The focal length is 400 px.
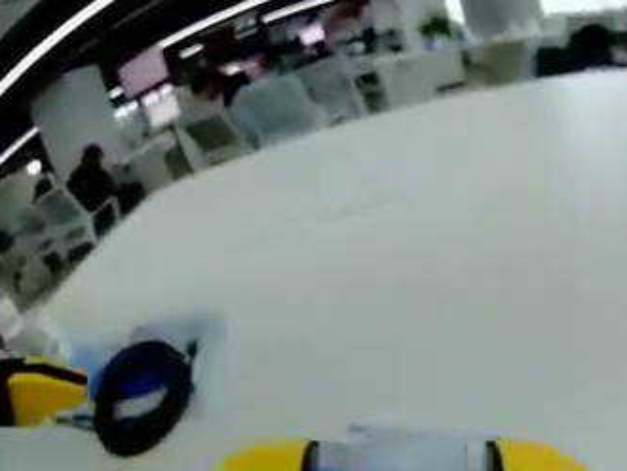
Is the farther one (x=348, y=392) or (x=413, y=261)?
(x=413, y=261)

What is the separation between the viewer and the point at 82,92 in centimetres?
486.7

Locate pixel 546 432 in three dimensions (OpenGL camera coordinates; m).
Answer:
(0.120, -0.105, -0.169)

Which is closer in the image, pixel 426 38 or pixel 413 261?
pixel 413 261

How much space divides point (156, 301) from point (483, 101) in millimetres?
791

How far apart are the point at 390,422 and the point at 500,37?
3381 mm

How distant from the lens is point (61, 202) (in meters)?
2.824

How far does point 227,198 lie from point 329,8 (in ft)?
18.034

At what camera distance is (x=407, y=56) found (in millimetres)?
2935

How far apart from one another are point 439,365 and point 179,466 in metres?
0.199

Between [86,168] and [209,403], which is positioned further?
[86,168]

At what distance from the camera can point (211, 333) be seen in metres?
0.377

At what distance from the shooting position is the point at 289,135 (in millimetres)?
2430

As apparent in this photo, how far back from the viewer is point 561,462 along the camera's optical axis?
72 mm

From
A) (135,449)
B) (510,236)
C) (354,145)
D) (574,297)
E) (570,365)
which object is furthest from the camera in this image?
(354,145)

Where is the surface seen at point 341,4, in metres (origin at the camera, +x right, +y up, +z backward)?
(0.244, 3.365, -5.187)

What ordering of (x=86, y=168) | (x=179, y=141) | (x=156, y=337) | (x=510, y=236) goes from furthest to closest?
(x=179, y=141)
(x=86, y=168)
(x=156, y=337)
(x=510, y=236)

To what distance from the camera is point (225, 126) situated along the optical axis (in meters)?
2.591

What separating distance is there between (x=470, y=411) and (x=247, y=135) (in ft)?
8.311

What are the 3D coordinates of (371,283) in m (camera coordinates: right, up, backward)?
(0.052, -0.043, -0.356)

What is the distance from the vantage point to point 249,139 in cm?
258.3

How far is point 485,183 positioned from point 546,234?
0.486 feet

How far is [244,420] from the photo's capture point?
26.4 centimetres
